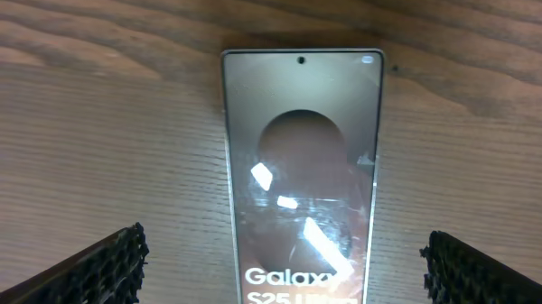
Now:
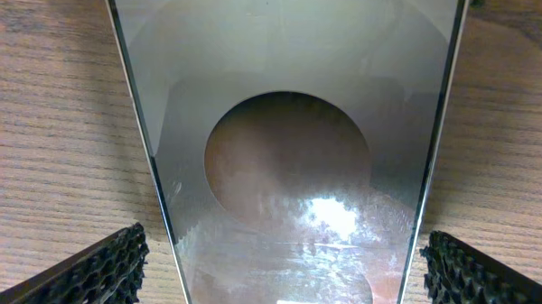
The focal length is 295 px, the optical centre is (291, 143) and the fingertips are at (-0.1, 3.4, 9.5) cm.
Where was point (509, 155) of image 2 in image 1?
[423, 148]
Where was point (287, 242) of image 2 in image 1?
[300, 198]
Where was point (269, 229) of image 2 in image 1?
[289, 189]
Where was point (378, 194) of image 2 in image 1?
[350, 166]
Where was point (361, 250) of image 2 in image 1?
[343, 203]
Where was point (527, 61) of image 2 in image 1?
[424, 97]
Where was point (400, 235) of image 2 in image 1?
[364, 192]
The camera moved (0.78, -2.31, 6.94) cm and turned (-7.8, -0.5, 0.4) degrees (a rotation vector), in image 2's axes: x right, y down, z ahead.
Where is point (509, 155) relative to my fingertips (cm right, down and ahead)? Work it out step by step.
Same point in image 1: (423, 148)
Lens distortion: small
Without the rotation = (423, 148) rotated by (7.8, 0.5, -0.4) degrees = (427, 107)
Disparity in x = 427 - 509 = -82 px
Pixels from centre = 427 - 291 = 136 px
Depth = (focal length * move right - pixels from centre * move ahead) / disparity = (295 * 0.78 - 136 * 6.94) / (-82) = (230.1 - 943.84) / (-82) = -713.74 / (-82) = 8.7 cm
Right of the camera = (x - centre x) * depth / focal length = (509 - 291) * 8.7 / 295 = 6.4 cm
Down from the camera = (y - centre y) * depth / focal length = (155 - 143) * 8.7 / 295 = 0.4 cm
Offset = (right, down, depth) - fingertips = (6.4, 0.4, 8.7) - (-0.1, 3.4, 9.5) = (6.5, -3.0, -0.8) cm
Between the fingers? no
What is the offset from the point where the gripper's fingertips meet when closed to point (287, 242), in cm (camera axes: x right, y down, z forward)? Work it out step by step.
Same point in image 1: (300, 198)
Lens distortion: small
Without the rotation = (300, 198) rotated by (7.8, 0.5, -0.4) degrees = (303, 157)
Disparity in y = 157 - 242 = -85 px
Pixels from centre = 157 - 143 = 14 px
Depth = (focal length * move down - pixels from centre * move ahead) / disparity = (295 * (-2.31) - 14 * 6.94) / (-85) = (-681.45 - 97.16) / (-85) = -778.61 / (-85) = 9.2 cm
Right of the camera = (x - centre x) * depth / focal length = (287 - 291) * 9.2 / 295 = -0.1 cm
Down from the camera = (y - centre y) * depth / focal length = (242 - 143) * 9.2 / 295 = 3.1 cm
Offset = (right, down, depth) - fingertips = (-0.1, 3.1, 9.2) - (-0.1, 3.4, 9.5) = (0.0, -0.3, -0.3) cm
Between the fingers? yes
